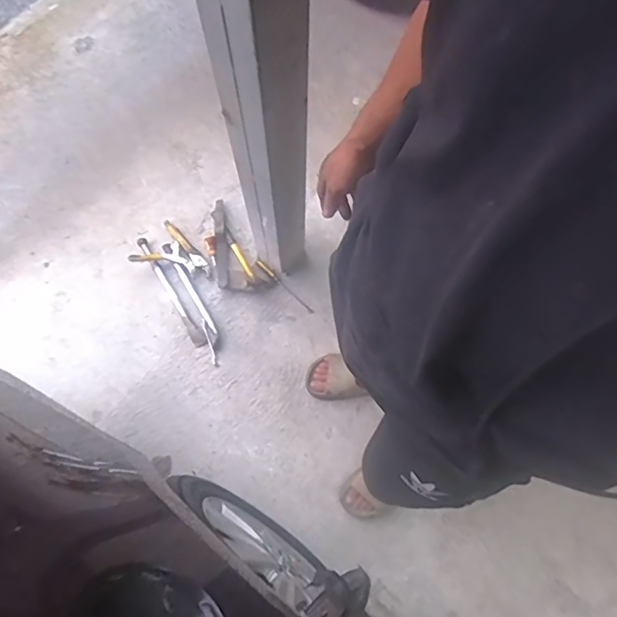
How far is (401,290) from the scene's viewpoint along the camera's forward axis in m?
0.395

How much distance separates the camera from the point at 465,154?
0.312m

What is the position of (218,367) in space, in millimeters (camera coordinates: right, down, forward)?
(-252, 162, 1460)

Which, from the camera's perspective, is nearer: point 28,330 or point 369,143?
point 369,143

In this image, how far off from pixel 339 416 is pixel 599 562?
0.802 meters

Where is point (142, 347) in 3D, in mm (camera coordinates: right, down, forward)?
(-468, 109, 1478)

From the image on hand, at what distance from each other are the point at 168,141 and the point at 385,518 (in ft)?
4.404

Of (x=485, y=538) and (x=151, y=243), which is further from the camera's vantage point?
(x=151, y=243)

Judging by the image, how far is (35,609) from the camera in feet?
1.620

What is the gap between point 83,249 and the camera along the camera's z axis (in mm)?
1590

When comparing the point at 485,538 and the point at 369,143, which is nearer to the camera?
the point at 369,143

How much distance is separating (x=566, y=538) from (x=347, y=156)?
50.71 inches

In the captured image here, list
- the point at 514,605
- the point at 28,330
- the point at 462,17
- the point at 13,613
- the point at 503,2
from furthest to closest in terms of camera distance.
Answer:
the point at 28,330
the point at 514,605
the point at 13,613
the point at 462,17
the point at 503,2

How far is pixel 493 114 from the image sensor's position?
27.4 cm

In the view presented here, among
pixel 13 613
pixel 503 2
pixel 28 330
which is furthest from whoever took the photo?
pixel 28 330

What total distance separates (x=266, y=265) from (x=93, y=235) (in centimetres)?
55.9

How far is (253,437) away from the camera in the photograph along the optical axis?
1403 millimetres

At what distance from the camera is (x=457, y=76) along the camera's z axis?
0.984 feet

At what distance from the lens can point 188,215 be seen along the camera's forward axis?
62.24 inches

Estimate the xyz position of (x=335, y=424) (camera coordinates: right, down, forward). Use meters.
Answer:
(0.076, 0.321, 1.442)

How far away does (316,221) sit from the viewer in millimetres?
1573

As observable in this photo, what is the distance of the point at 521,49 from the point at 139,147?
166.8 cm

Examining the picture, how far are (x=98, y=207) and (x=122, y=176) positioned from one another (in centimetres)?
13.2
